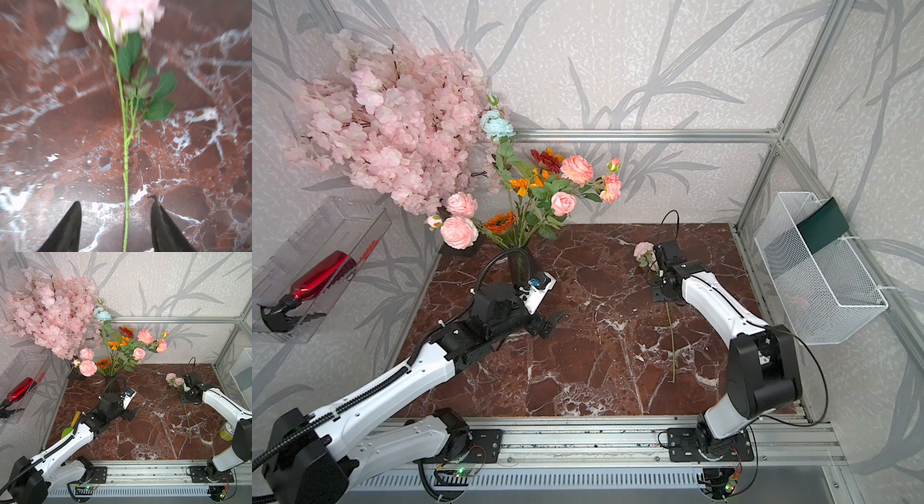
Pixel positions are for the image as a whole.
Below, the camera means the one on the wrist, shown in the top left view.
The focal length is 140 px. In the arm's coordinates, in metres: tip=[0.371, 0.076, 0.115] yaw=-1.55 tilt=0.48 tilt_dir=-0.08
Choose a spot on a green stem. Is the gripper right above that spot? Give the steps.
Green stem: at (125, 174)
Going straight down, the gripper lands at: (112, 165)
Gap right in the picture ≈ 0.019 m
Gap up in the picture ≈ -0.012 m
Picture right, in the arm's axes = (cos(yaw), sin(yaw)) = (cos(-1.55), sin(-1.55)) = (0.021, -1.000)
Picture up, in the arm's axes = (-sin(yaw), cos(yaw)) = (1.000, 0.021)
Move = gap right × picture right + gap up × picture up = 0.019 × (0.021, -1.000) + (-0.012) × (1.000, 0.021) = (-0.012, -0.019) m
Target = tip + move = (0.371, 0.076) + (-0.012, -0.019) = (0.359, 0.057) m
Length of the move = √((-0.012)² + (-0.019)²) = 0.022 m
Lined up (within 0.02 m)? 0.022 ≥ 0.02, so no
